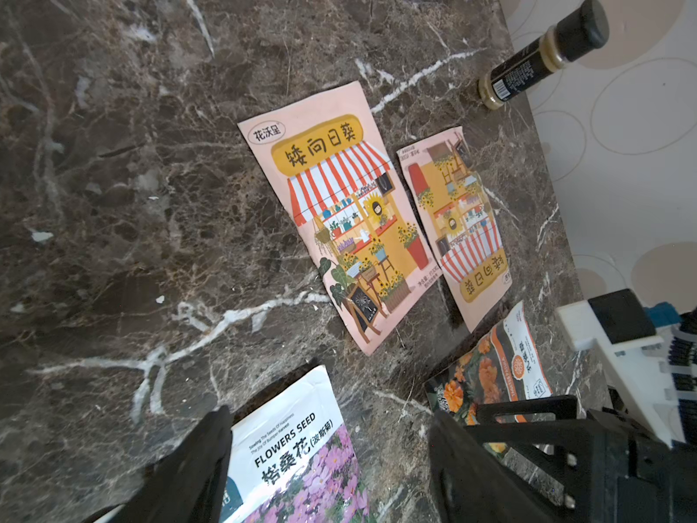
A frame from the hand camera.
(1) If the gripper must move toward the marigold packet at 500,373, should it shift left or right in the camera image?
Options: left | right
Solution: right
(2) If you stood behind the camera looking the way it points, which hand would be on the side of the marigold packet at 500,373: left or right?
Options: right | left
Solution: right
